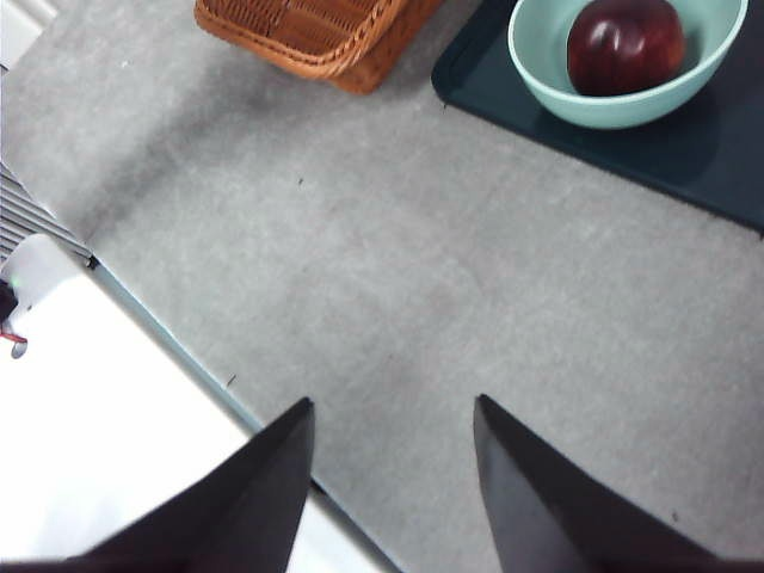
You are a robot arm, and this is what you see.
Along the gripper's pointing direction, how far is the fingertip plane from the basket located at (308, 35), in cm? 40.5 centimeters along the approach axis.
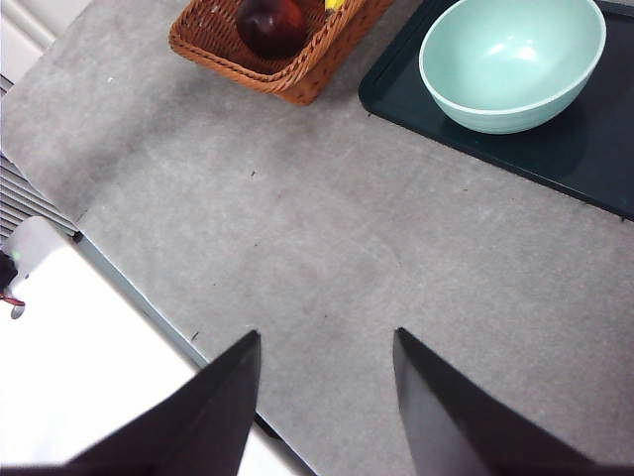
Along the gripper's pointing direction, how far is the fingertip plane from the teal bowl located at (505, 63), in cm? 28.4 centimeters along the approach axis.
